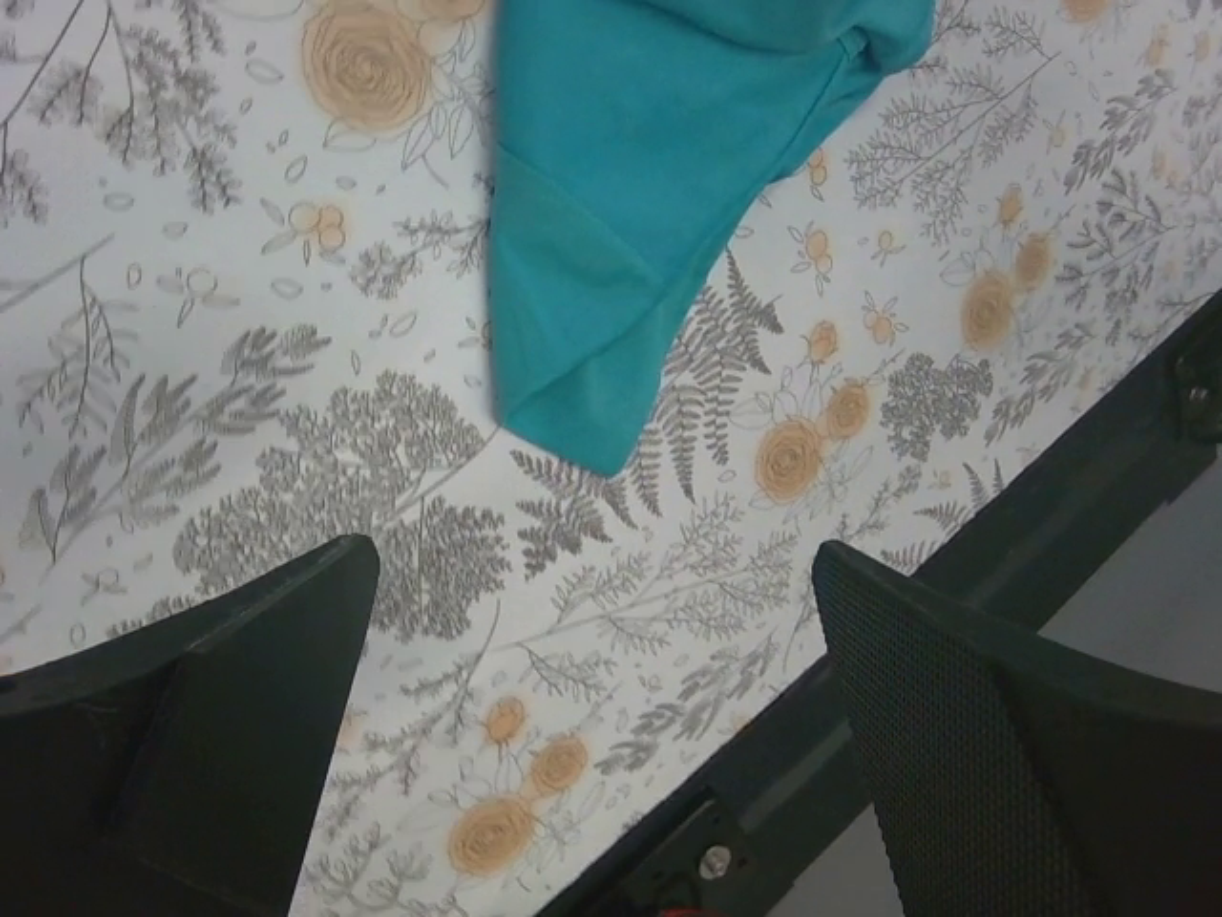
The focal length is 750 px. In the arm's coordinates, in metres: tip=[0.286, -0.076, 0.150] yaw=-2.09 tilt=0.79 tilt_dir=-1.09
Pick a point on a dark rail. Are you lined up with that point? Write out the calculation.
Dark rail: at (1070, 497)
Spot straight below the gripper: (409, 434)
Error right in the image ≈ 0.419 m
Error up in the image ≈ -0.077 m
Image right, in the arm's axes = (cos(yaw), sin(yaw)) = (cos(-2.09), sin(-2.09)) = (-0.496, -0.868)
Image up, in the arm's axes = (-sin(yaw), cos(yaw)) = (0.868, -0.496)
Move = error right × image right + error up × image up = 0.419 × (-0.496, -0.868) + (-0.077) × (0.868, -0.496) = (-0.275, -0.325) m
Goal = tip + move = (0.286, -0.076) + (-0.275, -0.325) = (0.011, -0.401) m
Distance to move = √((-0.275)² + (-0.325)²) = 0.426 m
Lined up (within 0.02 m)? 0.426 ≥ 0.02, so no
